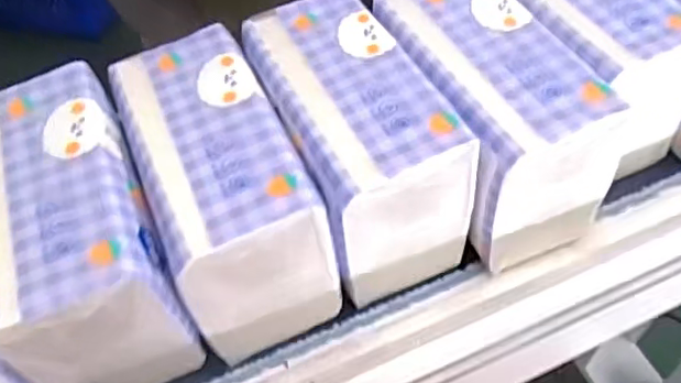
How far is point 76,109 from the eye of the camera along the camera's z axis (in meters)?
0.281

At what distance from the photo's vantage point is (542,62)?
28.9 cm

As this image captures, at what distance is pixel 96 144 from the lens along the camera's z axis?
270mm

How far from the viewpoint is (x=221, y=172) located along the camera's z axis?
0.262 meters

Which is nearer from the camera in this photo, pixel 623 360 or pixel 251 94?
pixel 251 94

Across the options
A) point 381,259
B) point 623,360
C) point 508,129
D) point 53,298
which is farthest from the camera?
point 623,360

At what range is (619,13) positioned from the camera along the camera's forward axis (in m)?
0.310

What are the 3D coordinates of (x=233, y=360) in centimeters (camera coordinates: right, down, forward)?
(-4.9, 7.7, 30.7)

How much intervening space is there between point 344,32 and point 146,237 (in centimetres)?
12.9

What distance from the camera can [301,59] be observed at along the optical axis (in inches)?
11.87

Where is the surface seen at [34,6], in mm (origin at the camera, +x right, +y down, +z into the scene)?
(-759, -460, 1654)

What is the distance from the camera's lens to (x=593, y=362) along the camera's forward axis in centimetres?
107.8

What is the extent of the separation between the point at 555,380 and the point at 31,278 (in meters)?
1.080

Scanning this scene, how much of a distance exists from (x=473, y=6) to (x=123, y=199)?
181mm

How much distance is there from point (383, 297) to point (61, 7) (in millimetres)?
1606

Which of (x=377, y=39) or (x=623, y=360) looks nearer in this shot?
(x=377, y=39)

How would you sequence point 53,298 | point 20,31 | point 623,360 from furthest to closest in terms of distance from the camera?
point 20,31, point 623,360, point 53,298

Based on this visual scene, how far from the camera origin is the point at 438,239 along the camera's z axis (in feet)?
1.000

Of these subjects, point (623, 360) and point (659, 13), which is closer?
point (659, 13)

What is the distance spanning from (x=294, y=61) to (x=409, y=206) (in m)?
0.085

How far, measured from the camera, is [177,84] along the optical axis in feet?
0.959

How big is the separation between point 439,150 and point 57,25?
1736 millimetres

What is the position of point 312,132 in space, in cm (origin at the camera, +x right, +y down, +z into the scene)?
(-1.1, -2.4, 27.8)
